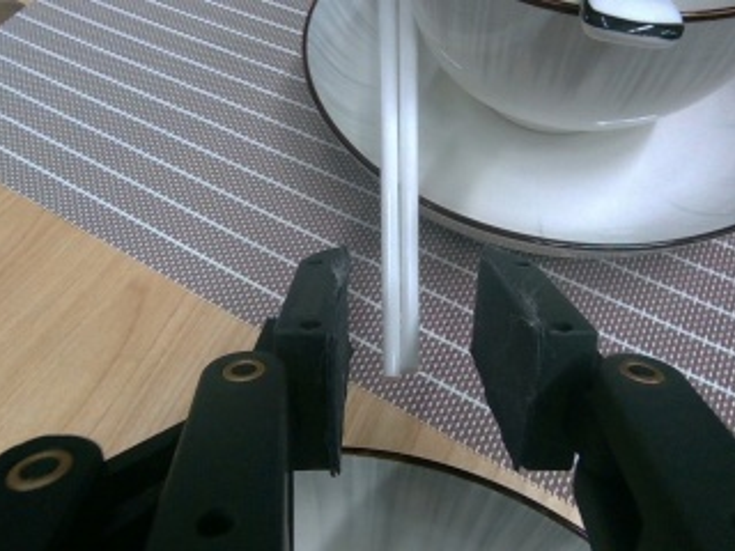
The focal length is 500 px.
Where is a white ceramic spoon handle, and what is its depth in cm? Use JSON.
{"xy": [641, 24], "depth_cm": 8.5}
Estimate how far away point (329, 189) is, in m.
0.18
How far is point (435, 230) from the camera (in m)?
0.17
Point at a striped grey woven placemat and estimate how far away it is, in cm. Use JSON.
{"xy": [125, 106], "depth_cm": 20.8}
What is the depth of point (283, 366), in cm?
7.2
